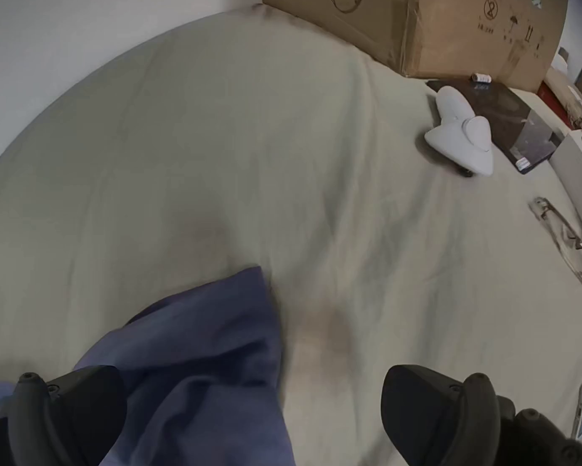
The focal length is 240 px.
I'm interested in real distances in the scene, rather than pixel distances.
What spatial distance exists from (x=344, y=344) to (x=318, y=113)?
7.57 inches

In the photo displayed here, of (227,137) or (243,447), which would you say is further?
(227,137)

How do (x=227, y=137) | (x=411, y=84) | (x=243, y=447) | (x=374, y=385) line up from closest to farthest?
1. (x=243, y=447)
2. (x=374, y=385)
3. (x=227, y=137)
4. (x=411, y=84)

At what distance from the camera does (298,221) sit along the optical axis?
0.16 metres

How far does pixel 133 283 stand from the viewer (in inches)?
5.61

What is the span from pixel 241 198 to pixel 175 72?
288 mm

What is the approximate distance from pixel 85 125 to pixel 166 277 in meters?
0.34

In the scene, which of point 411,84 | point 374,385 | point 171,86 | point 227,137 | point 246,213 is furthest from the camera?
point 171,86

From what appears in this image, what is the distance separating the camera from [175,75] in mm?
282

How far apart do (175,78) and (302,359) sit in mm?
375

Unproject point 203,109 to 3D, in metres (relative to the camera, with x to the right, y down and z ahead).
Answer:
(-0.088, -0.136, 0.226)

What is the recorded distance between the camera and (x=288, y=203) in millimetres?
165

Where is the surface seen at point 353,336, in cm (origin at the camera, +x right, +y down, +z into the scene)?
(3.7, 5.7, 12.5)

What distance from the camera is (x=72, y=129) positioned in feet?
0.88

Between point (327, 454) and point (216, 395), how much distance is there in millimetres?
74

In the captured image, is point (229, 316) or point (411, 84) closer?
point (229, 316)

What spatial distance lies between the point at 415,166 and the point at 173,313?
203mm

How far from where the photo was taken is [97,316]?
0.430 feet

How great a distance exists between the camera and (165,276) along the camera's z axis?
14.4cm

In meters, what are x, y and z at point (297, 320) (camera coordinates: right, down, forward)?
(0.005, 0.050, 0.130)

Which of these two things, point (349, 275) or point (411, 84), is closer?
point (349, 275)

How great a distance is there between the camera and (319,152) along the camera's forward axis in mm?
185

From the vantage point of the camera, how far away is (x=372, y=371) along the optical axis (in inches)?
4.56
